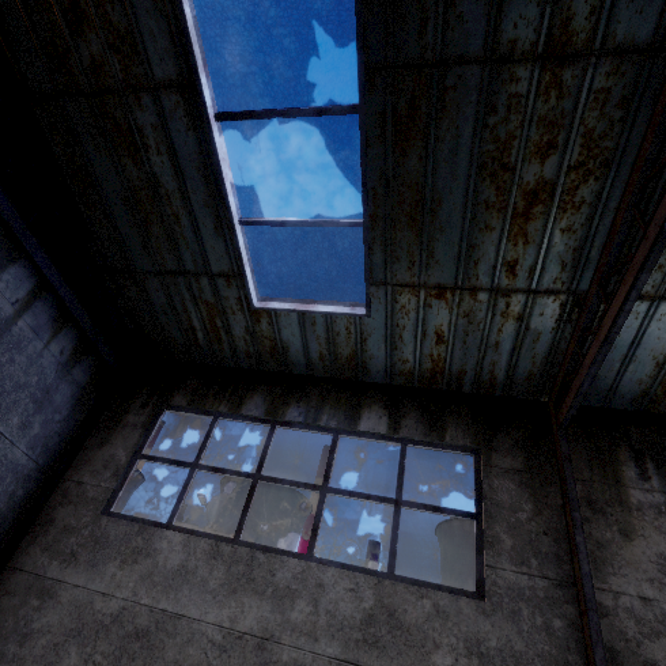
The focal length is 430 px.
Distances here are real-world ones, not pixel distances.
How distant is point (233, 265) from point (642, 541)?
6.67 m

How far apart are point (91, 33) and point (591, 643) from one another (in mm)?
8882

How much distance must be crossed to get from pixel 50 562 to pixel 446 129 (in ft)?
25.8

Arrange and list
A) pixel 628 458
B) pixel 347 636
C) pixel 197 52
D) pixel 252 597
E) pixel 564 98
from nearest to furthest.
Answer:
pixel 564 98 → pixel 197 52 → pixel 347 636 → pixel 252 597 → pixel 628 458

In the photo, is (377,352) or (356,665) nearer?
(356,665)

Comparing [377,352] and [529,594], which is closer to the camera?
[529,594]

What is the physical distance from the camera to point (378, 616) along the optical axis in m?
5.40

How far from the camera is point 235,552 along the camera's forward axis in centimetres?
603

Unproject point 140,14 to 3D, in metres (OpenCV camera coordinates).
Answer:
(-2.16, -3.57, 4.72)

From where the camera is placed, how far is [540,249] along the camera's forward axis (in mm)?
5626

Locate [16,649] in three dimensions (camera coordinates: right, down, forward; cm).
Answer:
(-410, 409, 541)

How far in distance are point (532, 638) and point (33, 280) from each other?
8.19 m

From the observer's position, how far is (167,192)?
614cm

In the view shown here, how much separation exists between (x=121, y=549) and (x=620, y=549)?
6.70 metres

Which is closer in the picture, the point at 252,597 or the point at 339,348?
the point at 252,597

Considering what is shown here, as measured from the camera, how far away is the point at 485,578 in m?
5.60

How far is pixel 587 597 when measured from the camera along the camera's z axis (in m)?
5.18

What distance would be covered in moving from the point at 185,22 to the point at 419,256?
12.8ft

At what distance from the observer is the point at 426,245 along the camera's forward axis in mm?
5893

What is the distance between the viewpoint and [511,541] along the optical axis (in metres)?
5.87

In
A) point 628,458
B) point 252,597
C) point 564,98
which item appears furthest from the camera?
point 628,458

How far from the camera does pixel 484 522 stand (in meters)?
6.06

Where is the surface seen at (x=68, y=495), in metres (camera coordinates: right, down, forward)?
(-4.31, 2.64, 6.82)
